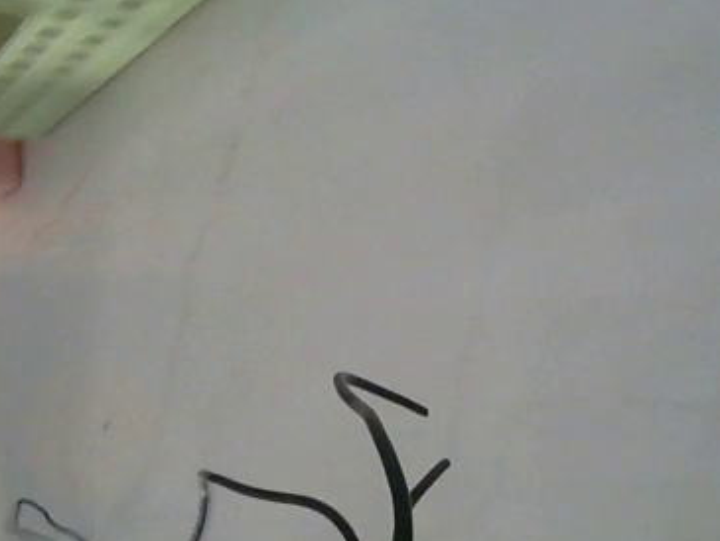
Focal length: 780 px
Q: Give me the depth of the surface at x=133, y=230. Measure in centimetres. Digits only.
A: 31.3
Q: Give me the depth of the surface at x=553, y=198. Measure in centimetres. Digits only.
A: 16.5
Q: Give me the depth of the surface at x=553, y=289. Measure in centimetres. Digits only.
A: 16.4
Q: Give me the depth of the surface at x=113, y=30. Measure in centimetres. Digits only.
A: 27.5
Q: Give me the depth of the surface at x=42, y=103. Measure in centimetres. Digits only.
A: 33.1
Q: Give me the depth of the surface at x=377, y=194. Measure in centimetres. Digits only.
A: 20.6
